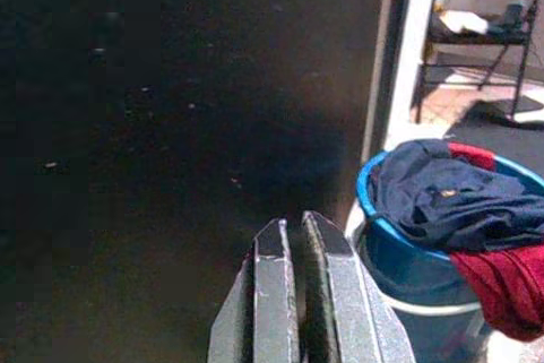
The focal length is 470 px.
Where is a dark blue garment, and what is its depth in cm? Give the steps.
Location: (450, 204)
Opposite edges: (380, 167), (533, 244)
Apparent size = sqrt((533 - 380)**2 + (244 - 167)**2) = 171 px
True size ~ 24.5 cm
Distance from the camera = focal length * true size / apparent size = 470 * 24.5 / 171 = 67.3 cm
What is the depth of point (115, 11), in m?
0.317
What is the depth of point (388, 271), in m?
0.678
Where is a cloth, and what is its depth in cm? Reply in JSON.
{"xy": [523, 285], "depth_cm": 55.3}
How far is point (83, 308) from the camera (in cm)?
38.4
